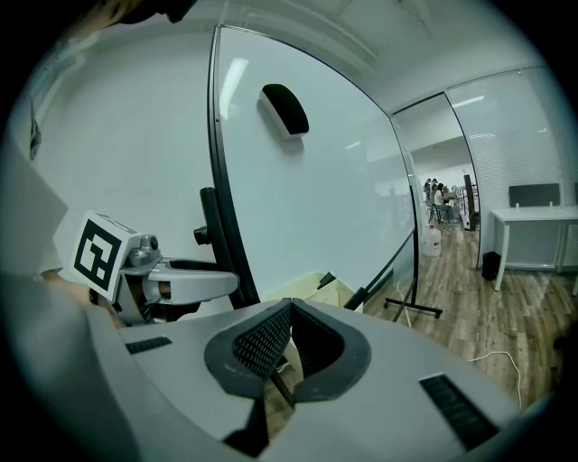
Which is the more distant of point (410, 284) and the whiteboard @ (316, 198)?
Ranking point (410, 284) and the whiteboard @ (316, 198) by depth, the farther comes out as point (410, 284).
What distance is point (395, 181) from the camera at in metres?
From where the picture was taken, point (395, 181) is about 0.708 m away.
Give me the depth of point (312, 136). Measure in metres.
In camera coordinates, point (312, 136) has a depth of 0.408 m.
point (260, 309) further from lens than point (197, 272)
No.
What's the range from the camera to point (182, 271) in metres?
The scene depth at point (182, 271) is 0.128 m.
What distance separates point (370, 123) from the camera in metres?
From where the picture was taken, point (370, 123) is about 0.621 m away.
